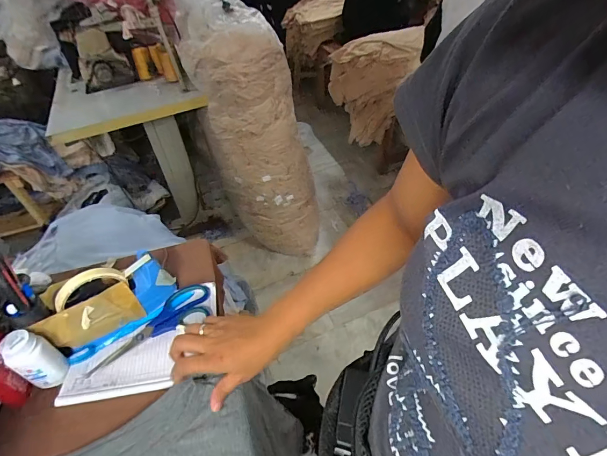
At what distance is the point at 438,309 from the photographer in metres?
0.202

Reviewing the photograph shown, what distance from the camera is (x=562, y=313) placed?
0.152 metres

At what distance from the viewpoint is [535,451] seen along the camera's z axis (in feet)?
0.518

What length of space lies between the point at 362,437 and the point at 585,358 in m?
0.199

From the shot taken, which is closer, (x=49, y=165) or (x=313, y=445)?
(x=313, y=445)

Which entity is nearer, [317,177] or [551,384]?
[551,384]

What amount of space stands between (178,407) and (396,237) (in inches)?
13.15

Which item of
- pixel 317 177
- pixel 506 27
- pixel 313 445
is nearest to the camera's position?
pixel 506 27

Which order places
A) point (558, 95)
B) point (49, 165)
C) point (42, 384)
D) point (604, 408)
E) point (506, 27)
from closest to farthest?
point (604, 408), point (558, 95), point (506, 27), point (42, 384), point (49, 165)

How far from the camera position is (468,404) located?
0.184 meters

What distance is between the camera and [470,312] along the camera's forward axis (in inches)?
7.35

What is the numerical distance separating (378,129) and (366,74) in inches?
10.55

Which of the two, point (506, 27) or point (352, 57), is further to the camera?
point (352, 57)

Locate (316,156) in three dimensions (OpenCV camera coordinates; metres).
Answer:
(0.076, -0.432, 2.144)

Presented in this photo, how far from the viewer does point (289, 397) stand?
1.167 metres

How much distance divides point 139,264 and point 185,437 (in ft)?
0.796

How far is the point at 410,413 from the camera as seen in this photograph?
0.859ft

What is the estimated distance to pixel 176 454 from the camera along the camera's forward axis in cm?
41.1

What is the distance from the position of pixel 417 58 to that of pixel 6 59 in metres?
1.785

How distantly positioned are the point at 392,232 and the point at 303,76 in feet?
7.150

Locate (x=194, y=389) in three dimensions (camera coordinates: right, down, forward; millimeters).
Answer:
(-136, 200, 437)

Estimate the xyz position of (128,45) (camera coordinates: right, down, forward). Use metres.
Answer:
(-0.610, -0.633, 1.200)

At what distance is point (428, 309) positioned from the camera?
0.207 metres
